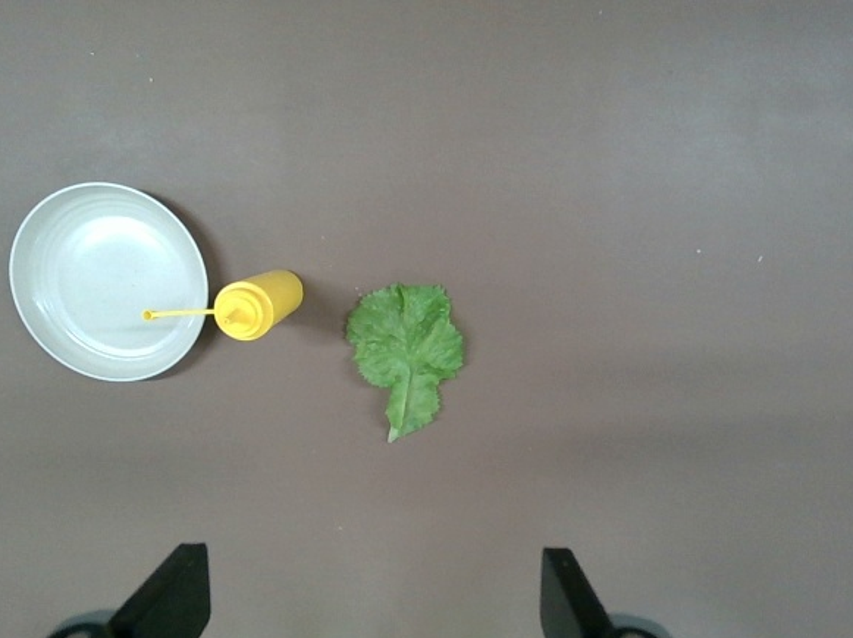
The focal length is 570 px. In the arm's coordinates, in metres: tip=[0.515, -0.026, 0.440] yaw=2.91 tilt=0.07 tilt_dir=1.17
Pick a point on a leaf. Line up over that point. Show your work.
Leaf: at (405, 341)
Going straight down, the gripper lands at: (407, 334)
Gap right in the picture ≈ -0.002 m
Gap up in the picture ≈ -0.007 m
Picture right, in the arm's axes = (cos(yaw), sin(yaw)) = (cos(2.91), sin(2.91)) = (-0.973, 0.230)
Picture up, in the arm's axes = (-sin(yaw), cos(yaw)) = (-0.230, -0.973)
Move = gap right × picture right + gap up × picture up = -0.002 × (-0.973, 0.230) + (-0.007) × (-0.230, -0.973) = (0.004, 0.006) m
New position = tip + move = (0.515, -0.026) + (0.004, 0.006) = (0.519, -0.020) m
Length of the move = √(0.004² + 0.006²) = 0.007 m
Lined up to begin with (within 0.02 m)? 0.007 < 0.02, so yes
